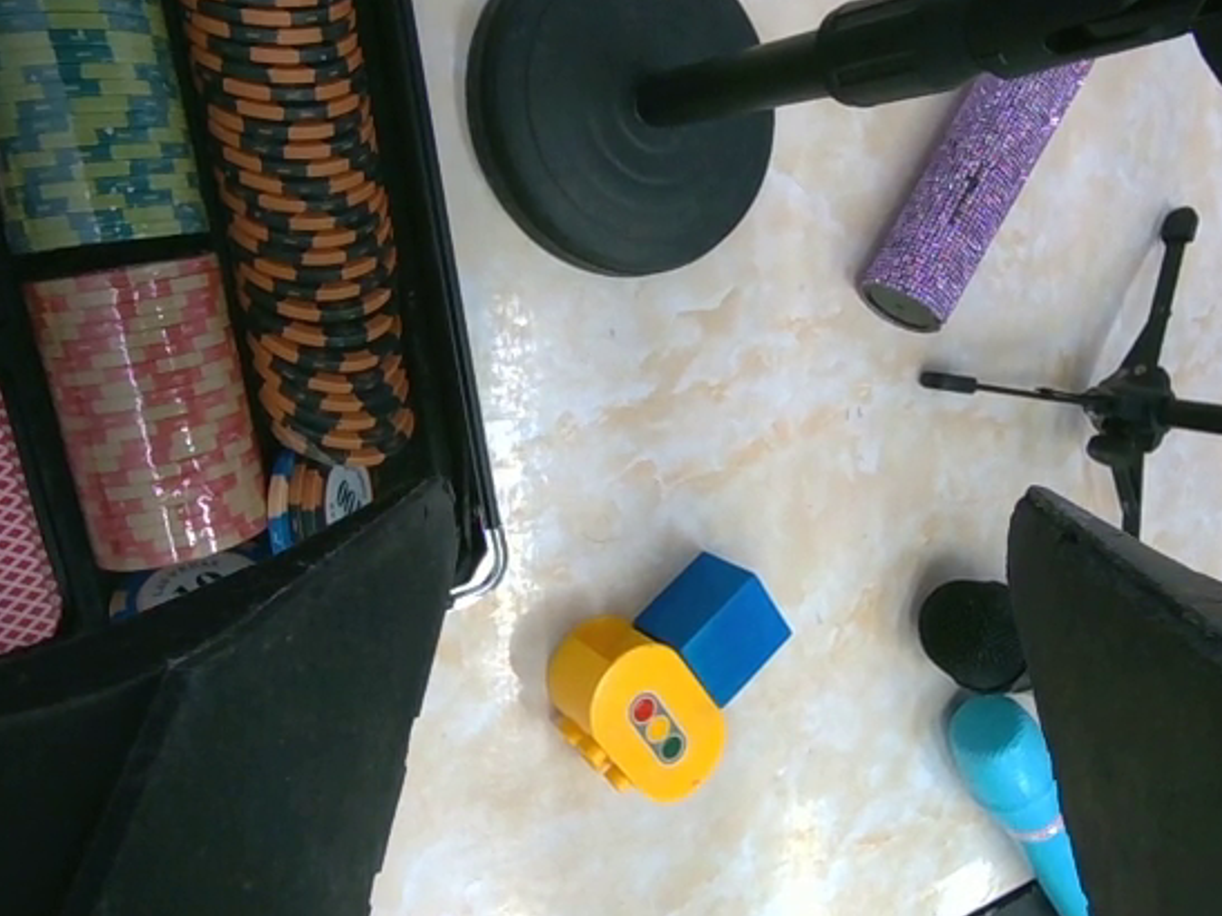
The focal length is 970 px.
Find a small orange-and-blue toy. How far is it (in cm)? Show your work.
Position in the image: (648, 675)
Endpoints: (585, 760), (761, 584)
Span in the image = √((761 − 585)² + (760 − 584)²) = 249 px
Real span ≈ 8.2 cm
Depth = focal length × real span / span in the image = 970 × 8.2 / 249 = 31.9 cm
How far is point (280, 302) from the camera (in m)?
0.233
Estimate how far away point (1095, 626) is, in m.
0.112
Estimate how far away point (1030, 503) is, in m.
0.137
